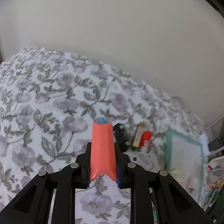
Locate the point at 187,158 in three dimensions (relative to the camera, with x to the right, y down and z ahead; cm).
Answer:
(28.9, 16.3, 29.7)

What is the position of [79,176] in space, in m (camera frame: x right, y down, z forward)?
(-0.023, 0.047, 0.065)

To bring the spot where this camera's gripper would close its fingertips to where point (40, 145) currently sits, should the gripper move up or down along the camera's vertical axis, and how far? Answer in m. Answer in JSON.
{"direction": "down", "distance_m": 0.036}

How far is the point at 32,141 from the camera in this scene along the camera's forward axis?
0.197 m

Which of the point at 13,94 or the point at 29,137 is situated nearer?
the point at 29,137

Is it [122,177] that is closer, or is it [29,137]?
[122,177]

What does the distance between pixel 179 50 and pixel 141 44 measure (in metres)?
0.168

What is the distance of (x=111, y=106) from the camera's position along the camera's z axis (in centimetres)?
32.3

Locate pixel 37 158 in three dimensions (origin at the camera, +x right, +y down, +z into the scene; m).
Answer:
(-0.168, 0.105, 0.182)

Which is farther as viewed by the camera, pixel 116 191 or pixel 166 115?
pixel 166 115

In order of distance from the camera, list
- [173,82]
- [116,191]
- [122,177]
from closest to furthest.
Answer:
[122,177]
[116,191]
[173,82]

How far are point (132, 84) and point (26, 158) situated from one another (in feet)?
1.426

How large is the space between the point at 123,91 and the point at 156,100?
146mm

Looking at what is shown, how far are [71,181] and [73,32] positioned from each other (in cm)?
57.7

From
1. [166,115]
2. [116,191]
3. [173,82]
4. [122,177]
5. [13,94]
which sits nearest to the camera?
[122,177]

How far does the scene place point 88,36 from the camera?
0.396 metres

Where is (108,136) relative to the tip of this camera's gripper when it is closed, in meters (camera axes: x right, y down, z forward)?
(0.010, -0.021, -0.032)

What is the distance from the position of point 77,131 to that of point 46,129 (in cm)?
8.4

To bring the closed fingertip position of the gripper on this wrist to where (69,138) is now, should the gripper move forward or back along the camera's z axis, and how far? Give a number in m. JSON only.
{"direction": "forward", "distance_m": 0.106}

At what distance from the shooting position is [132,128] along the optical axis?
0.991 ft

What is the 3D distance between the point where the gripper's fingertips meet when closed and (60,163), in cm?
14.1

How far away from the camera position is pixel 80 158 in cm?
8.4

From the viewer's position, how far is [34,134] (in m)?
0.209

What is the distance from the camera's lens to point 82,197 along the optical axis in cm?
16.7

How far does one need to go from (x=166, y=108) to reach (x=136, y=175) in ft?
1.329

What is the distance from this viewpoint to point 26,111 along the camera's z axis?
23.1 centimetres

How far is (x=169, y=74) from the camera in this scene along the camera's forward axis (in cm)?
42.3
